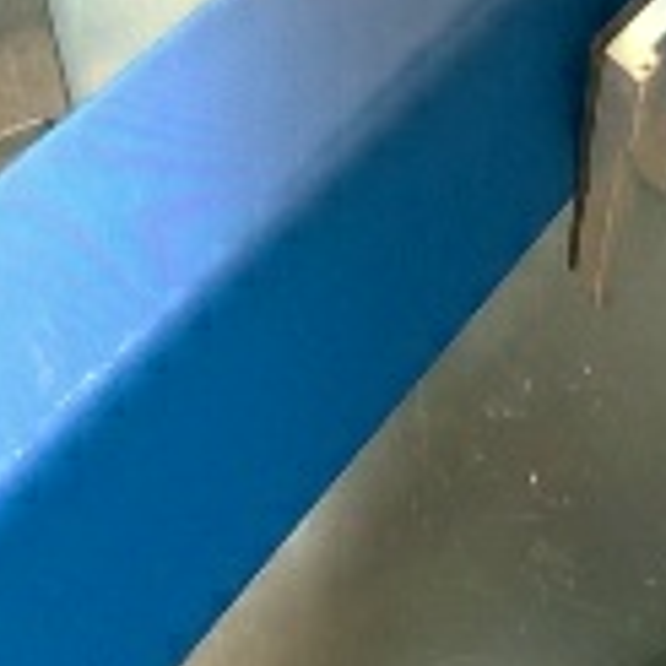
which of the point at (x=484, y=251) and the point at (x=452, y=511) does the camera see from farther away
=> point at (x=452, y=511)
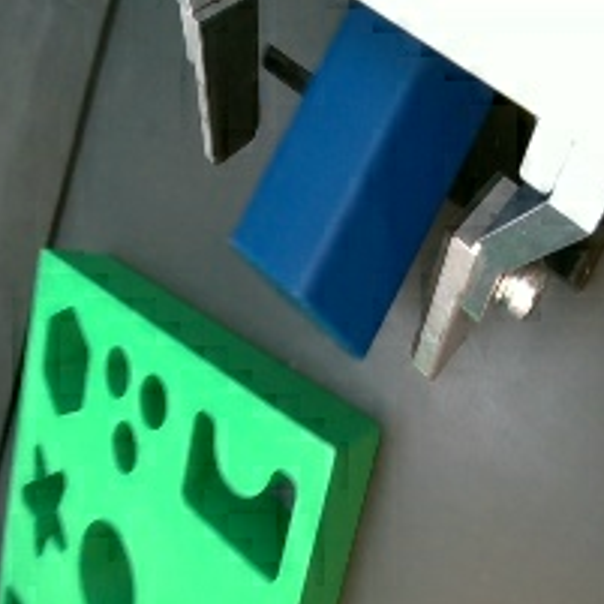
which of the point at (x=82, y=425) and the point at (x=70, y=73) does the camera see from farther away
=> point at (x=70, y=73)
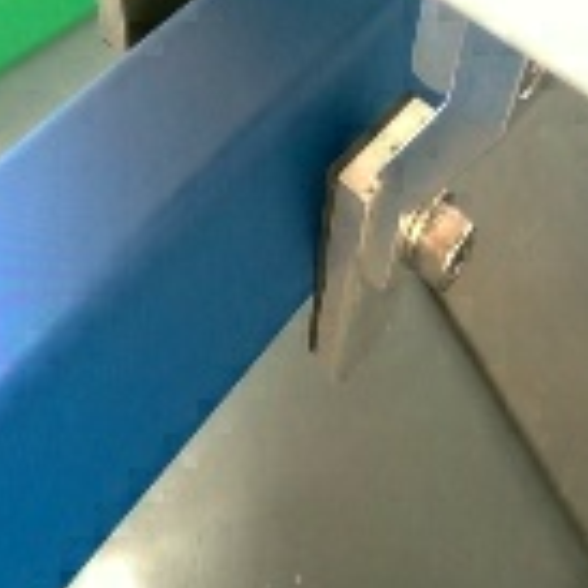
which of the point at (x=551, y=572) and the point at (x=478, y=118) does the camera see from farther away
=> point at (x=551, y=572)
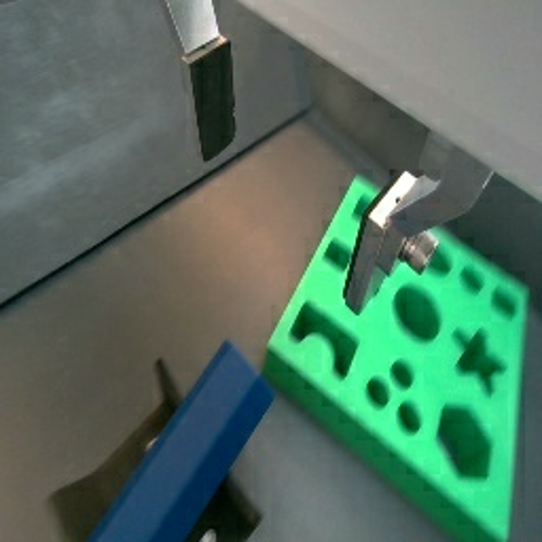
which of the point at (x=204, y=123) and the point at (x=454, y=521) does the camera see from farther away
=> point at (x=454, y=521)
